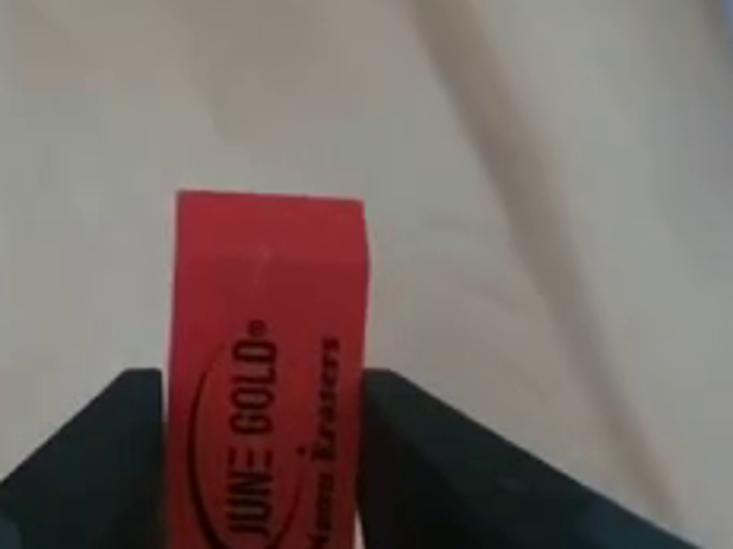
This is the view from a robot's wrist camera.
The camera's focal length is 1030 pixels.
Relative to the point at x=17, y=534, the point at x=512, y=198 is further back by 13 cm.
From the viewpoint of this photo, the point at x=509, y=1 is 20 cm away.
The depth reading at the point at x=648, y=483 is 18 cm.
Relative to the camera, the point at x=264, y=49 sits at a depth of 21 cm.
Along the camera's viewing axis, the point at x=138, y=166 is 20 cm out.
